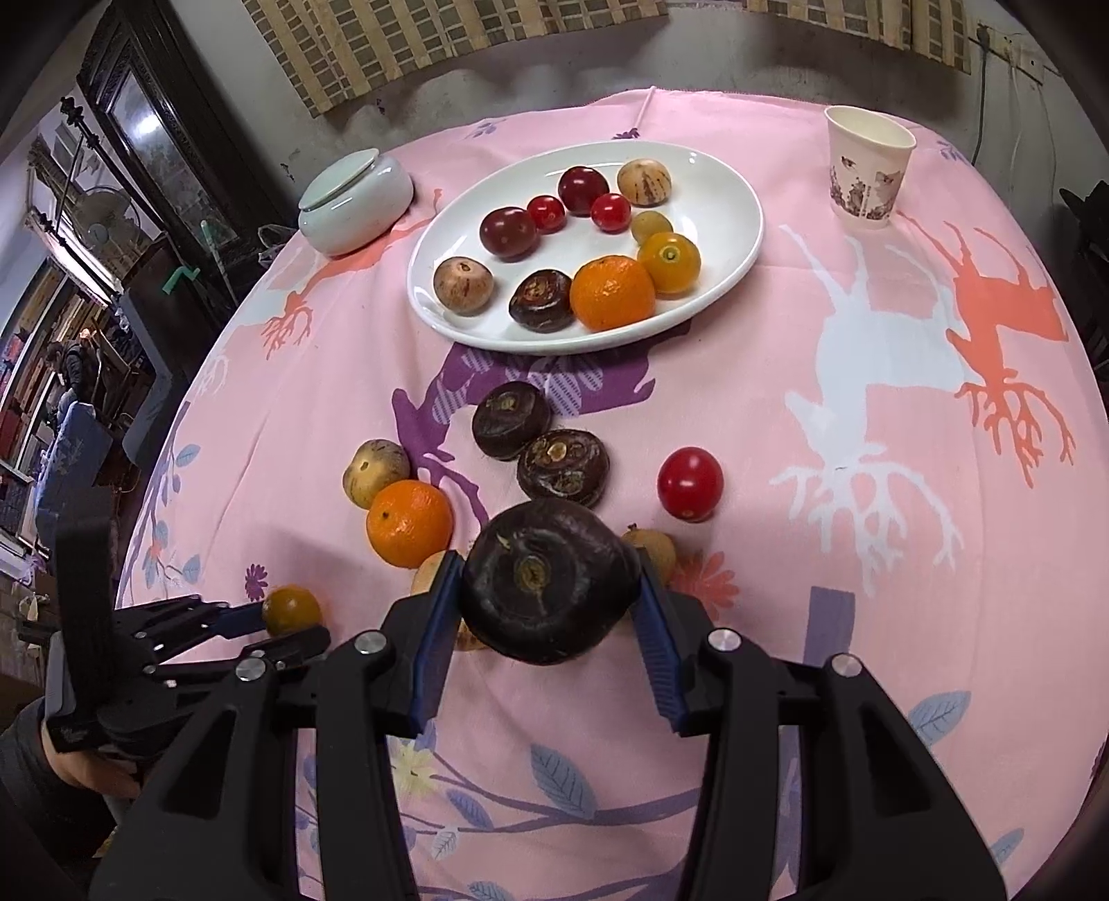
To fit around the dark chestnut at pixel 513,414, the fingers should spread 42 millimeters.
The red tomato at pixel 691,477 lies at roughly 172 millimeters from the camera.
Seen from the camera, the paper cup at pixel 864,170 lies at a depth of 182 millimeters.
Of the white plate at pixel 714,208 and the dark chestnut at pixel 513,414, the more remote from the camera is the white plate.
